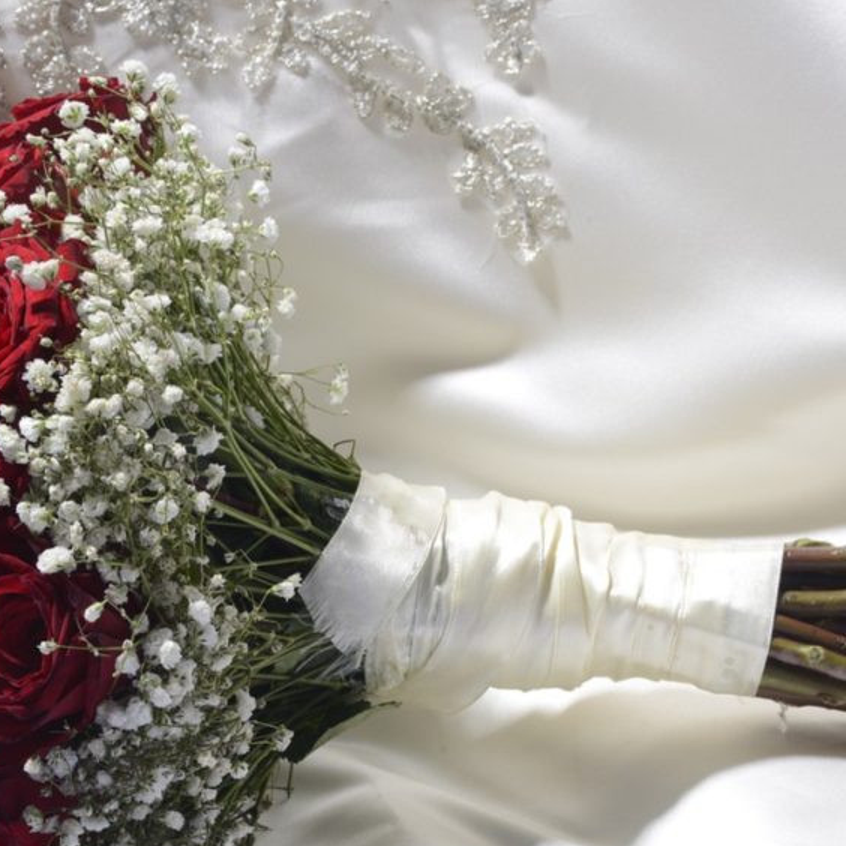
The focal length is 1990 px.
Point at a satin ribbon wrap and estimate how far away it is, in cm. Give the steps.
Location: (531, 599)
Endpoints: (302, 585), (770, 617)
Apparent size = √((770 − 302)² + (617 − 585)²) = 469 px
Actual size ≈ 14.6 cm
Distance = focal length × actual size ÷ apparent size = 1990 × 14.6 ÷ 469 = 61.9 cm
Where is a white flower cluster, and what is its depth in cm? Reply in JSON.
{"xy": [147, 533], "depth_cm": 53.6}
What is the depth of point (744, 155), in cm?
69.8
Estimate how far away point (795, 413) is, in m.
0.720
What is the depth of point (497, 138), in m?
0.701
